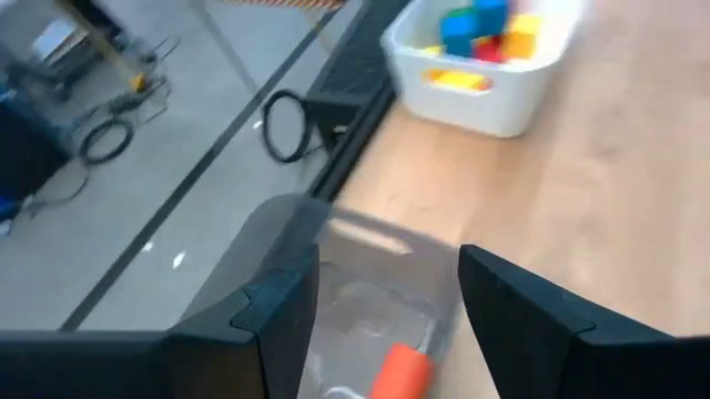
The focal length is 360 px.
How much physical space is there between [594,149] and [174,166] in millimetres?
1786

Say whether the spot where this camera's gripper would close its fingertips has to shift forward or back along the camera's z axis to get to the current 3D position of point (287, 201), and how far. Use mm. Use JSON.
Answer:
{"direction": "forward", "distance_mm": 137}

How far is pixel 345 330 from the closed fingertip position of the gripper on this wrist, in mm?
168

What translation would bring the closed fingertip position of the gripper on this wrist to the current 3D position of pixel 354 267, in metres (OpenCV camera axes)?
(-0.013, 0.032, 0.176)

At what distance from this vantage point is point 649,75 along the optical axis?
33.3 cm

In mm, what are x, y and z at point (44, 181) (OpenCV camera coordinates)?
(-1694, -119, 1924)

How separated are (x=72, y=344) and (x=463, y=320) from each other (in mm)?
246

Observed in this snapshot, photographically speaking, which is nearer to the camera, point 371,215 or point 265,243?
point 265,243

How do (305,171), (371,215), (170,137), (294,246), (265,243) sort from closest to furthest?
(265,243), (294,246), (371,215), (305,171), (170,137)

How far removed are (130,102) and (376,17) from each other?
1812mm

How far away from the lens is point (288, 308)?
7.4cm

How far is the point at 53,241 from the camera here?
162.5cm

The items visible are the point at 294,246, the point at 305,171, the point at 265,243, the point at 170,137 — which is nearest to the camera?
the point at 265,243

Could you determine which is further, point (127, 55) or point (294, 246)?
point (127, 55)

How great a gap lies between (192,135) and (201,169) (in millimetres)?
264

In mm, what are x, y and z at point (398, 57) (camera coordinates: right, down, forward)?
(35, -126, 308)

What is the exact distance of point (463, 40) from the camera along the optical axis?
0.326m

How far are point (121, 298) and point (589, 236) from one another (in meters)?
1.572

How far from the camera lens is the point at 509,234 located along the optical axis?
275mm

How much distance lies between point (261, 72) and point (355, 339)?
6.625 ft

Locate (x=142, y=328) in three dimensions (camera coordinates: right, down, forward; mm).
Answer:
(-766, 446, 1266)

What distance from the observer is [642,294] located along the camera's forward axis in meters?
0.234

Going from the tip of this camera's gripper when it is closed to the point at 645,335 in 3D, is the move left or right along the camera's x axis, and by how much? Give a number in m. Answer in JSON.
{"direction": "right", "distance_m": 0.036}

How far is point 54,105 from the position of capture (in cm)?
227.4

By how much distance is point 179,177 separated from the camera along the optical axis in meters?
1.667

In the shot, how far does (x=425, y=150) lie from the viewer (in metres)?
0.338

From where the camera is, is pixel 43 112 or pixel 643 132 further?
pixel 43 112
